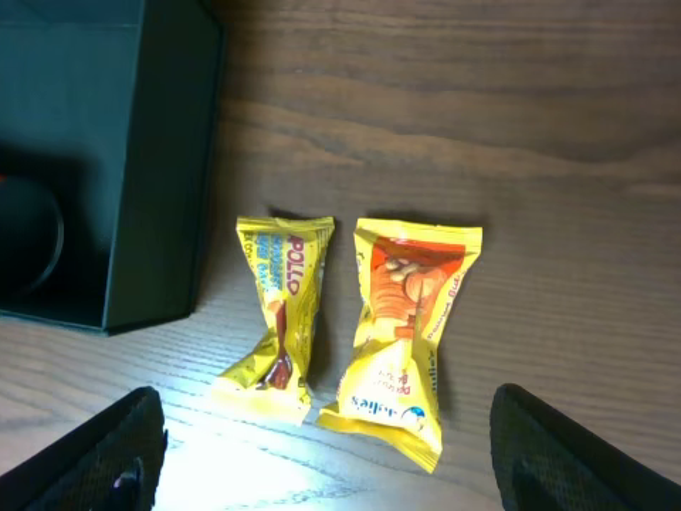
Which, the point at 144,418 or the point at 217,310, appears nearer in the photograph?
the point at 144,418

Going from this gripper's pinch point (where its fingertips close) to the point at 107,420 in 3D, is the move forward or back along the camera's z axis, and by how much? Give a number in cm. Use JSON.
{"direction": "back", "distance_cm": 2.1}

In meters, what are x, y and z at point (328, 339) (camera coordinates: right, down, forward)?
(-0.007, 0.048, 0.265)

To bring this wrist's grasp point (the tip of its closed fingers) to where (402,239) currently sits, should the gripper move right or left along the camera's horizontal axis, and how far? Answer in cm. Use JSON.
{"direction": "right", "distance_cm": 3.7}

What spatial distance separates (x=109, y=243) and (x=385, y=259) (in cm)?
17.5

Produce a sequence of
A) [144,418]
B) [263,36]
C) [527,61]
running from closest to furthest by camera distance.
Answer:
1. [144,418]
2. [527,61]
3. [263,36]

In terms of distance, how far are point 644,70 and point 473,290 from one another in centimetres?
14.6

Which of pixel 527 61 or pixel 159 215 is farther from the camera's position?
pixel 527 61

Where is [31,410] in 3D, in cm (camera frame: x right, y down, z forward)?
(-20.1, 10.1, 29.0)

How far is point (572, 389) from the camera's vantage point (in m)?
0.25

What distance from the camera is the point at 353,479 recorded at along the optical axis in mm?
260

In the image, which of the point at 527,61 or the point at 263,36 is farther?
the point at 263,36

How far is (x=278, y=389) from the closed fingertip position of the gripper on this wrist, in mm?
143

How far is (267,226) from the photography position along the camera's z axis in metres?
0.25

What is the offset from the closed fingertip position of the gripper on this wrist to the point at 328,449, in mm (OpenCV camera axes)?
(-3, 76, 168)

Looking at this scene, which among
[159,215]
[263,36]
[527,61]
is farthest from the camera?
[263,36]

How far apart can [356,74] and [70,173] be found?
193 millimetres

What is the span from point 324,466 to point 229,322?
3.90 inches

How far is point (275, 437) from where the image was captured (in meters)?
0.27

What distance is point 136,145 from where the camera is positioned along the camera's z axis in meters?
0.20

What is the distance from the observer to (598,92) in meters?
0.25

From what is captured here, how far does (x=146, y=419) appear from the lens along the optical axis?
85 millimetres

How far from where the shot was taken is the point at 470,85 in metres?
0.26

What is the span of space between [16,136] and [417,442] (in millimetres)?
315

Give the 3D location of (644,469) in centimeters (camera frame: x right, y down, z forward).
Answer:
(4.1, 2.9, 6.3)

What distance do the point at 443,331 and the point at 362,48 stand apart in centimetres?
16.8

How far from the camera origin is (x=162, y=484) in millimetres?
276
